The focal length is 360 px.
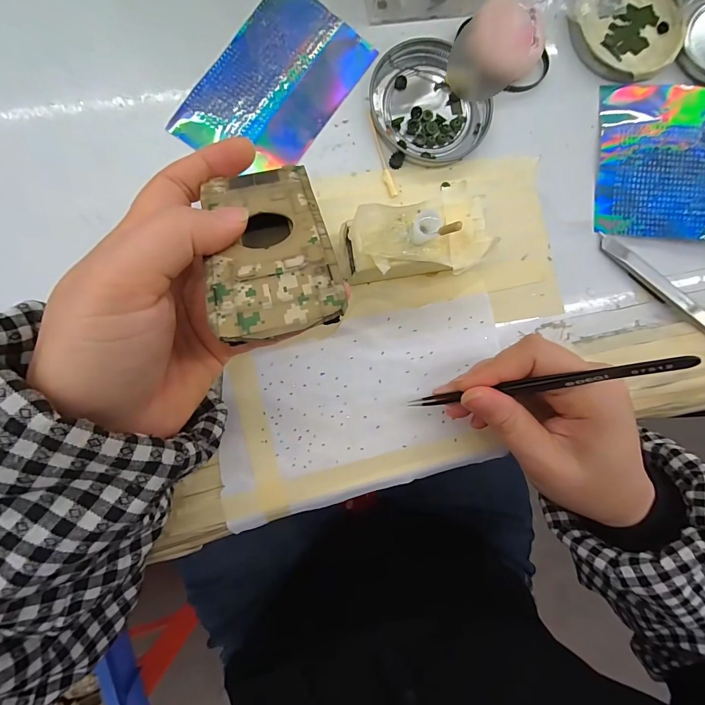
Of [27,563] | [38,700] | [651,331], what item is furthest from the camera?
[651,331]

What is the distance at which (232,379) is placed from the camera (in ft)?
0.708

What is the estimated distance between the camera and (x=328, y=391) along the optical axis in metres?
0.223

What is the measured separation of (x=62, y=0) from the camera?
0.211 metres

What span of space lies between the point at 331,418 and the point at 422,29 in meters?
0.261

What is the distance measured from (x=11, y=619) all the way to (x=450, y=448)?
0.697 ft

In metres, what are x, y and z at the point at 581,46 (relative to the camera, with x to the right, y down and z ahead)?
(0.159, -0.213, 0.249)

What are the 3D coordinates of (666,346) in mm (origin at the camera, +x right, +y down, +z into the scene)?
(211, -4, 240)

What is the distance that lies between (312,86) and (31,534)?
26.5 cm

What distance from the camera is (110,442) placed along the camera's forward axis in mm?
113

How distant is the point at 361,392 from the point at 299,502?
3.01 inches

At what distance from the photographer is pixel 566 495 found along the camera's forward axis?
0.188 m

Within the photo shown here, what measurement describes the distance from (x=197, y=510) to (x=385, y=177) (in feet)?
0.768

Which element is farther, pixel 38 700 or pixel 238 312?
pixel 38 700

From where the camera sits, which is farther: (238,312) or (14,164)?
(14,164)

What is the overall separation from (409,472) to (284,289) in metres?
0.150

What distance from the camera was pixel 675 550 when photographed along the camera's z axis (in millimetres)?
181

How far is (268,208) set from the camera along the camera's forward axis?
158mm

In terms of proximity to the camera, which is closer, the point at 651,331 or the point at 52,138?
the point at 52,138

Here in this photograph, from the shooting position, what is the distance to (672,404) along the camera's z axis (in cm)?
25.0

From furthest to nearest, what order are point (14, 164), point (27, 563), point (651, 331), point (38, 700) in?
point (651, 331) > point (14, 164) > point (38, 700) > point (27, 563)

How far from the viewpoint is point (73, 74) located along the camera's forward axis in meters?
0.210

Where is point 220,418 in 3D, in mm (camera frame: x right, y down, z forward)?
(-64, 32, 174)
